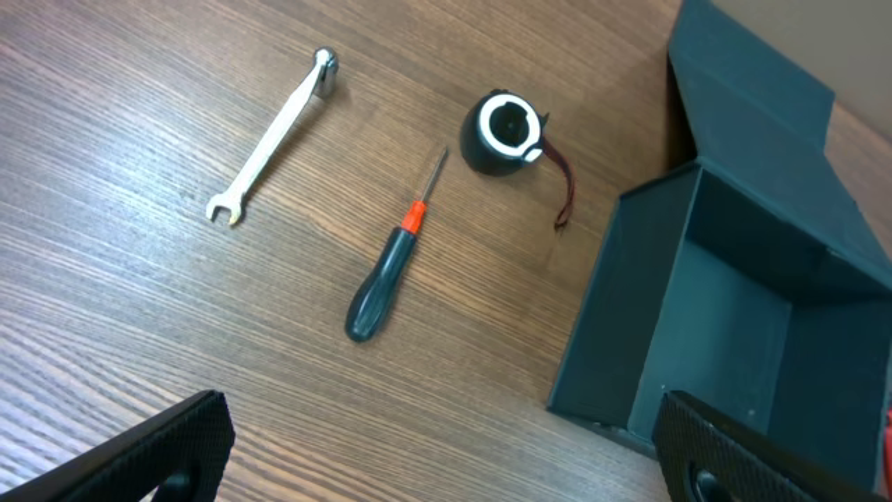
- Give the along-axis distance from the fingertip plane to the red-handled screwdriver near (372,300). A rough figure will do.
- approximately 17 centimeters
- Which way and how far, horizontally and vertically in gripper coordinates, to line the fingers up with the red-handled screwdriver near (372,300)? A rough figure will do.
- left by 4 centimeters, then down by 8 centimeters
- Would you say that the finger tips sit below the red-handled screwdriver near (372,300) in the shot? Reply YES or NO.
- YES
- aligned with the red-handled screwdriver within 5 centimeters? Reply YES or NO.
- NO
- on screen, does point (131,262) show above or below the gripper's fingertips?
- above
